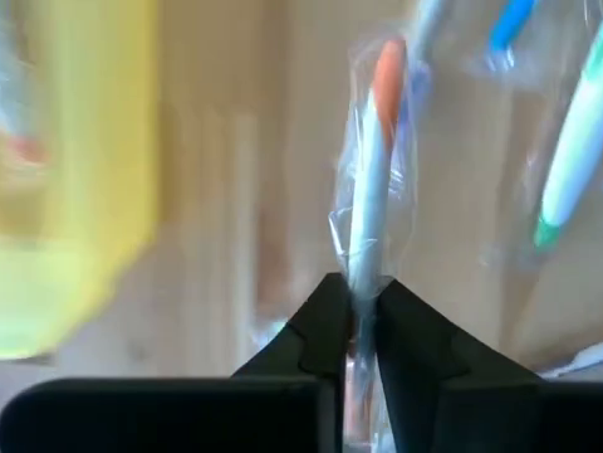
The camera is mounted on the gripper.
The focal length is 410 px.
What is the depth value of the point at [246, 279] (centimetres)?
17.0 cm.

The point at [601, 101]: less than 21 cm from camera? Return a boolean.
True

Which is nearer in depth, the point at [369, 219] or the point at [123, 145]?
The point at [369, 219].

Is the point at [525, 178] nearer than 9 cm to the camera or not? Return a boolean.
False

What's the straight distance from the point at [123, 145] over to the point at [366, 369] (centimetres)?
12.6 cm.

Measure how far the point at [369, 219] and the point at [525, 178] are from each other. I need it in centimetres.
8.8 cm.

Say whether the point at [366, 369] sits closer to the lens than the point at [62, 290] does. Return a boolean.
True

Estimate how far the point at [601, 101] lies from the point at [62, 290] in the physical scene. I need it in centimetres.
21.8 cm.

